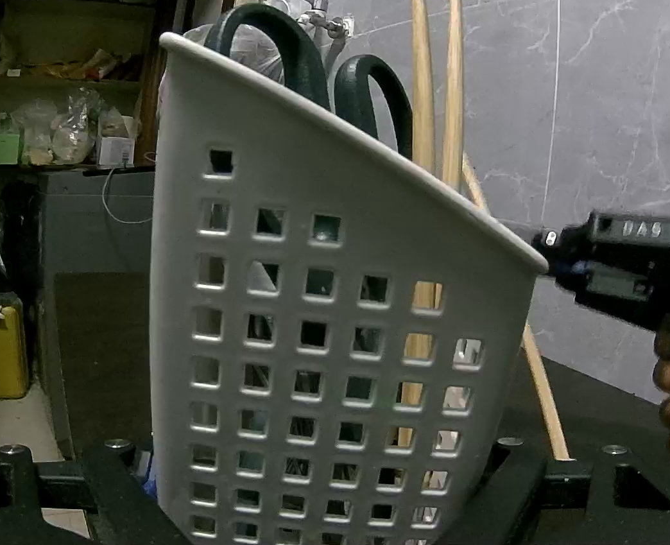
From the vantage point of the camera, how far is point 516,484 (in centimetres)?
8.1

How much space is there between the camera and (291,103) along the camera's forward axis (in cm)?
7.7

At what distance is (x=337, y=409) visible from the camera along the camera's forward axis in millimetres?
94

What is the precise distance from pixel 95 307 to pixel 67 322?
5.8 centimetres

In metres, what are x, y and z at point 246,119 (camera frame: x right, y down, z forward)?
(-0.015, -0.027, 0.079)

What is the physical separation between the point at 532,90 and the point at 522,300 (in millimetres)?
528

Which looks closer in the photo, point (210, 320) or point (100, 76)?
point (210, 320)

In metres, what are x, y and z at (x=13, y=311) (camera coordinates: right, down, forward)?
(-1.096, 0.116, 1.372)

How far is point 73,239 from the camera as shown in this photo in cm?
110.5

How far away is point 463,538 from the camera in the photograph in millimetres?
64

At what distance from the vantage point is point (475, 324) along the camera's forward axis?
0.088 metres

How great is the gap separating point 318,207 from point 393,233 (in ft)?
0.046

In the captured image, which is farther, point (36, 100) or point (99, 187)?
point (36, 100)

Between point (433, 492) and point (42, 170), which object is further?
point (42, 170)

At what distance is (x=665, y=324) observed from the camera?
222 mm

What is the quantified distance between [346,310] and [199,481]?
0.169ft

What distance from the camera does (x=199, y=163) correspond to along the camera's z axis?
81mm
